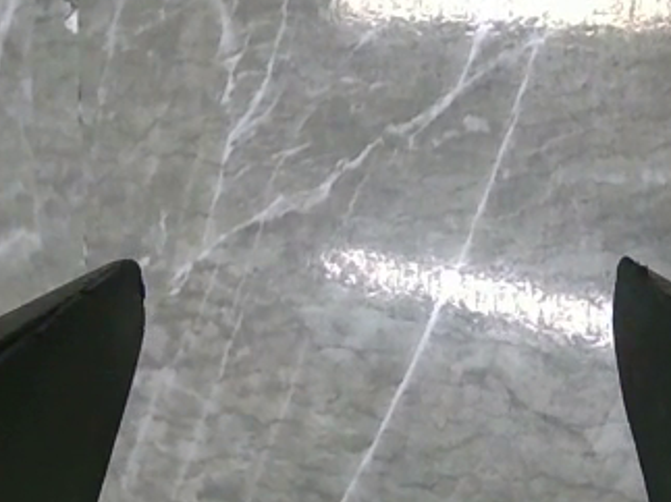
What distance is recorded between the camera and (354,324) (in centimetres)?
30.3

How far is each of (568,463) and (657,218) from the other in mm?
86

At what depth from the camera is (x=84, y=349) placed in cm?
12.8

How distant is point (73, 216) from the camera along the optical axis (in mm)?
391

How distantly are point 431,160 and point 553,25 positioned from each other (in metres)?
0.061

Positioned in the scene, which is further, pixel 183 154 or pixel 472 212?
pixel 183 154

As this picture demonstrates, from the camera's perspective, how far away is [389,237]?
0.939 feet

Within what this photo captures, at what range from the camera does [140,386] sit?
38.5cm

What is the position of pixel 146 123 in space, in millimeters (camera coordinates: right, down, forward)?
(-79, -54, 349)

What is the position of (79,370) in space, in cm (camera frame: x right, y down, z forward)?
(-3.8, 1.7, 12.7)

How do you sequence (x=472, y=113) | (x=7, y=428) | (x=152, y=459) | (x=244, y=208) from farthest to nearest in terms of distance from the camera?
1. (x=152, y=459)
2. (x=244, y=208)
3. (x=472, y=113)
4. (x=7, y=428)

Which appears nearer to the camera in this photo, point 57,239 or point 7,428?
point 7,428

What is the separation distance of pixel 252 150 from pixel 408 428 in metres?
0.119

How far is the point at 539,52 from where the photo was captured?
23.9 centimetres

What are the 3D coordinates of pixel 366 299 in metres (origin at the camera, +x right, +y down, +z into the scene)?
(0.012, 0.017, 0.298)

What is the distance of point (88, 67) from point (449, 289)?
196 millimetres

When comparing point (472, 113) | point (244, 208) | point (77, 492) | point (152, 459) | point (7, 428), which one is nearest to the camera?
point (7, 428)

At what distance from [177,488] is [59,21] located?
0.711 feet

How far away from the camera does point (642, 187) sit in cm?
22.9

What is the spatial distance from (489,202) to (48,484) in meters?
0.174

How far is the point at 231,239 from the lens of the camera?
332 millimetres

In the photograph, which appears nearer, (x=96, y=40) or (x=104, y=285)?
(x=104, y=285)

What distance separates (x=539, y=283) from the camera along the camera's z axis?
25.5cm
